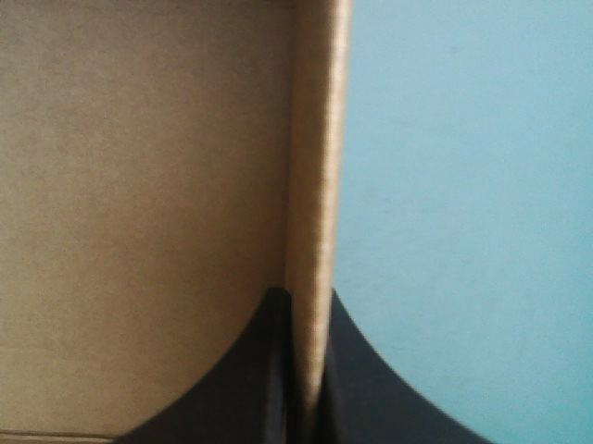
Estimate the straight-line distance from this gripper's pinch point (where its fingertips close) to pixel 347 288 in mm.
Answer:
134

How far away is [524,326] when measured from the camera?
277mm

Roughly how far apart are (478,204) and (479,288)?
4.9 cm

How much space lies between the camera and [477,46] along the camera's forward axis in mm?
265

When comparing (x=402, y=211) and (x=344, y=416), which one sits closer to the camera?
(x=344, y=416)

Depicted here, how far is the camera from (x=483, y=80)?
26.6 centimetres

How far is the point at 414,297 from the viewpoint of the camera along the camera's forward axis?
261mm

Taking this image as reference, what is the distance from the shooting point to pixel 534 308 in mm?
278

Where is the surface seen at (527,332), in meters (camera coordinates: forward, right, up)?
(0.277, 0.139, -0.079)

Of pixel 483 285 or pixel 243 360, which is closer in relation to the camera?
pixel 243 360

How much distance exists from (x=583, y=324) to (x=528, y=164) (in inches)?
4.21

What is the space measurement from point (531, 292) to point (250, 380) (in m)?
0.251

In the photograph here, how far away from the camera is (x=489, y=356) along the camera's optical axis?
272 millimetres

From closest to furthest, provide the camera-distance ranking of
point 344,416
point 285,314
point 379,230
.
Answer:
point 344,416 < point 285,314 < point 379,230

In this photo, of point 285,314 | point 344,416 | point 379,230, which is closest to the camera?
point 344,416

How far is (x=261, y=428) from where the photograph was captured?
6.2 cm

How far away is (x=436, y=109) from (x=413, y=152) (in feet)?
0.092

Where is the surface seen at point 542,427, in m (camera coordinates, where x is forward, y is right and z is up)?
(0.281, 0.151, -0.139)

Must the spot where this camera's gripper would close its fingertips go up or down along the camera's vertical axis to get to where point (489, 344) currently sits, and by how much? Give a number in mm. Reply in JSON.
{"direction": "down", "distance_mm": 53}

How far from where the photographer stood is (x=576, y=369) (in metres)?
0.286

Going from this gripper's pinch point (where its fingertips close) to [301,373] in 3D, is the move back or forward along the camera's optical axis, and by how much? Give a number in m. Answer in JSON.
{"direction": "back", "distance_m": 0.035}

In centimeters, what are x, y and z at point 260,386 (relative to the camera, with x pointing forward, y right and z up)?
(7.4, -0.6, -3.0)

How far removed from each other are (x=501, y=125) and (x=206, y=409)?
0.254m

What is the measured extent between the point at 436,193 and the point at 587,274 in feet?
0.375

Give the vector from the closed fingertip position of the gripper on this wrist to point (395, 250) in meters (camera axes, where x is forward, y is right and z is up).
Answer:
(0.136, 0.055, 0.004)

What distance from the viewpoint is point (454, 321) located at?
0.875 feet
